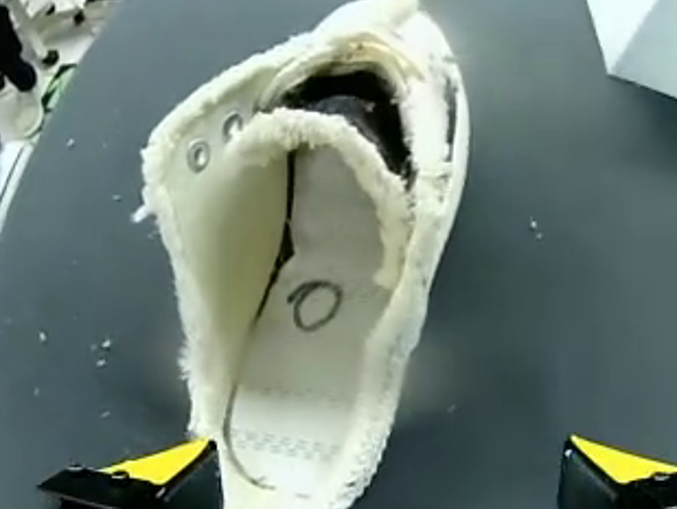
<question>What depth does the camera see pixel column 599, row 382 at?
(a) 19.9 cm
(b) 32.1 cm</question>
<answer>(a) 19.9 cm</answer>
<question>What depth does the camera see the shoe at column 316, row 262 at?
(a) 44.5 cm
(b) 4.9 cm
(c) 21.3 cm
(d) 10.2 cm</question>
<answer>(c) 21.3 cm</answer>
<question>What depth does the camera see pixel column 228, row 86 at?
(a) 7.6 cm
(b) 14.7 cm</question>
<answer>(b) 14.7 cm</answer>
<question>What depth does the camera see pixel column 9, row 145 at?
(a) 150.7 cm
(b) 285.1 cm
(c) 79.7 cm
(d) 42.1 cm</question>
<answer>(c) 79.7 cm</answer>
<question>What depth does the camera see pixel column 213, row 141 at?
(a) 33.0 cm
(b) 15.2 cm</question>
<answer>(b) 15.2 cm</answer>
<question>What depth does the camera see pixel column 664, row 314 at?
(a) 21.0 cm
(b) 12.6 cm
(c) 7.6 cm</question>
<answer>(a) 21.0 cm</answer>
